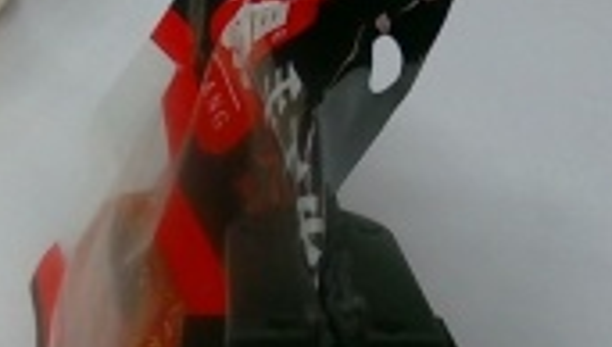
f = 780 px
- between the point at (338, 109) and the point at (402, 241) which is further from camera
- The point at (402, 241)
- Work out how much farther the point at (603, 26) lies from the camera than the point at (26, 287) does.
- 75 millimetres
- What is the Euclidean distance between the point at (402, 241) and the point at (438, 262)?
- 12 millimetres
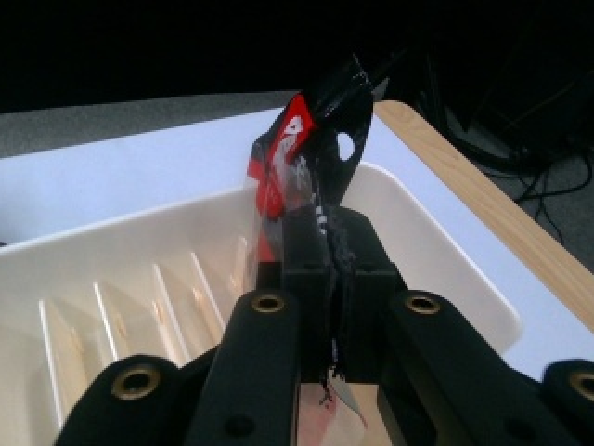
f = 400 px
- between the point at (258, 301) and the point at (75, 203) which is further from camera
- The point at (75, 203)
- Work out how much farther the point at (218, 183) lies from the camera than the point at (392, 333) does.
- 269 millimetres
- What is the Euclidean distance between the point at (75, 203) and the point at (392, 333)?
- 301 millimetres
